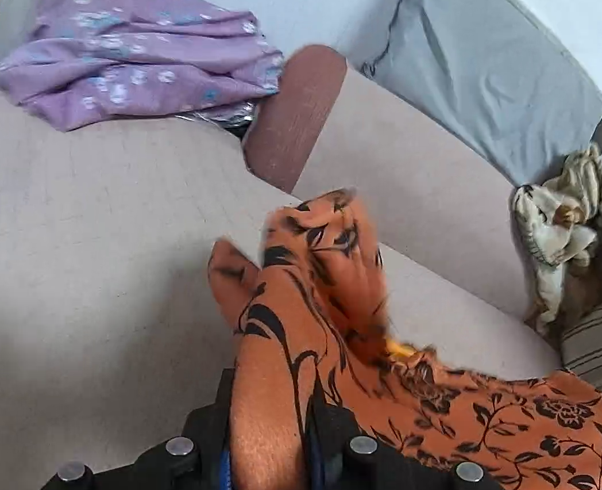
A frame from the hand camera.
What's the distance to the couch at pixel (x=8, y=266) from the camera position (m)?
0.222 m

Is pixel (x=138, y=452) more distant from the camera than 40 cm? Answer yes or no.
No

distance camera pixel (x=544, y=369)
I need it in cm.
63.3 cm

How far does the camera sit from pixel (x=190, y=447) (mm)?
68 mm

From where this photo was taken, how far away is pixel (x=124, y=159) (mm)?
404 mm

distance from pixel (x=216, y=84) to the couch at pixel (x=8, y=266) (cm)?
41.7 cm

